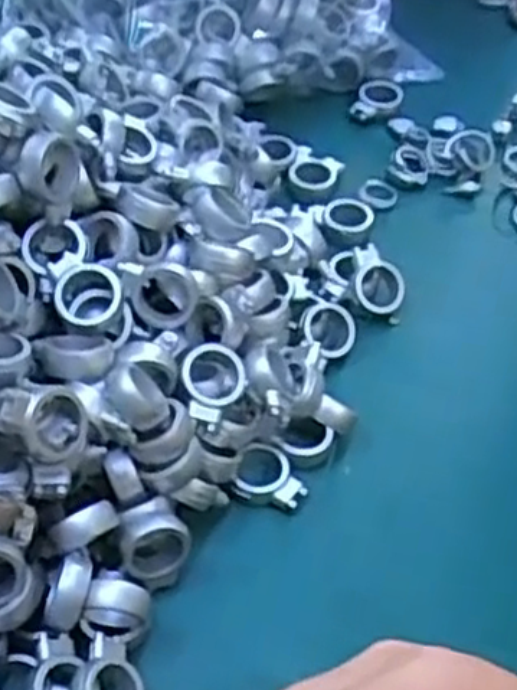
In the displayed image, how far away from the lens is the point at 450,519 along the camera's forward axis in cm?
40.2

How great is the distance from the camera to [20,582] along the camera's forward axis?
1.057ft

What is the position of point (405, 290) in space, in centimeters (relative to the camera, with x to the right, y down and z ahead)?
(6.9, -2.5, 46.9)

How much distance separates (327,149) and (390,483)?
0.693 feet

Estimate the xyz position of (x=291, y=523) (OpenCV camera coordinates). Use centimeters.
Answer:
(1.3, 7.3, 38.6)

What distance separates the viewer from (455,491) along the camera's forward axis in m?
0.410

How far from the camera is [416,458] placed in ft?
1.371

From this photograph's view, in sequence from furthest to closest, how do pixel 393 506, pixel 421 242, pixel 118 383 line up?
pixel 421 242 → pixel 393 506 → pixel 118 383

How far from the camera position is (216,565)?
0.370 meters

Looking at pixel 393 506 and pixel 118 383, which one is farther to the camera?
pixel 393 506

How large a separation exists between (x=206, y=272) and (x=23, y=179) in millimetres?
80

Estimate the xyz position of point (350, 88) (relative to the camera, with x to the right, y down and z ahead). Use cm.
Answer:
(5.3, -14.8, 58.9)

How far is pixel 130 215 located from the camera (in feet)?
1.313

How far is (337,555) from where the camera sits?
378 mm

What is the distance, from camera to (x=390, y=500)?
402mm

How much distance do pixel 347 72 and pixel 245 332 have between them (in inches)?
9.45

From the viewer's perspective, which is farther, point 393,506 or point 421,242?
point 421,242

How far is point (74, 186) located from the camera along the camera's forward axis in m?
0.384

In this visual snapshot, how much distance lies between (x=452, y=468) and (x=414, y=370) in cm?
5.4

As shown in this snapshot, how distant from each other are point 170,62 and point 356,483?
27.9 centimetres

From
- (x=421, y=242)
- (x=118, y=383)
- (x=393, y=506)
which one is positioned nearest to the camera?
(x=118, y=383)

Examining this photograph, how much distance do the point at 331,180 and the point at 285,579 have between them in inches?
9.40
